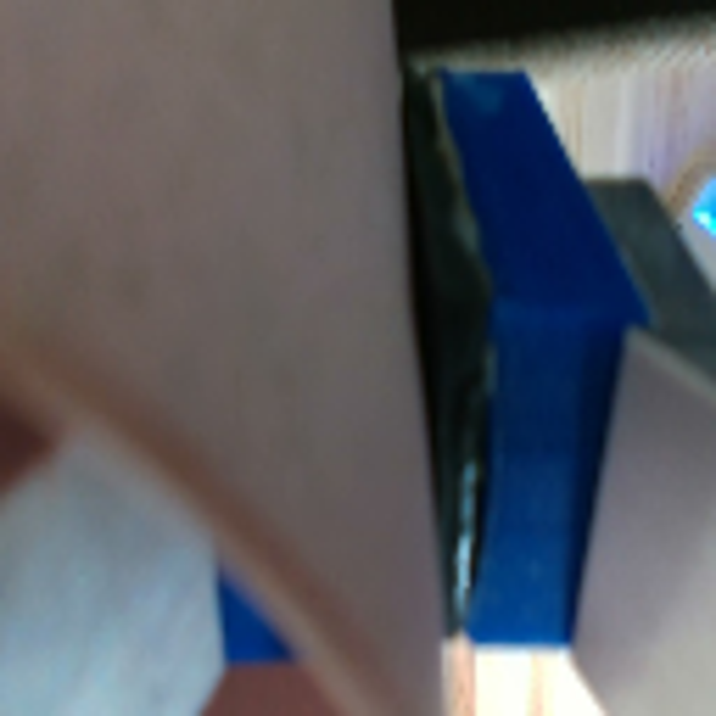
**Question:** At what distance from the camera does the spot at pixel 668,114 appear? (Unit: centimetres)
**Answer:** 62.0 cm

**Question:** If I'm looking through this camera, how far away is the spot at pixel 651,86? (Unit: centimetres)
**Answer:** 61.0 cm

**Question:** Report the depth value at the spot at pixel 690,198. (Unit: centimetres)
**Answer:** 63.6 cm

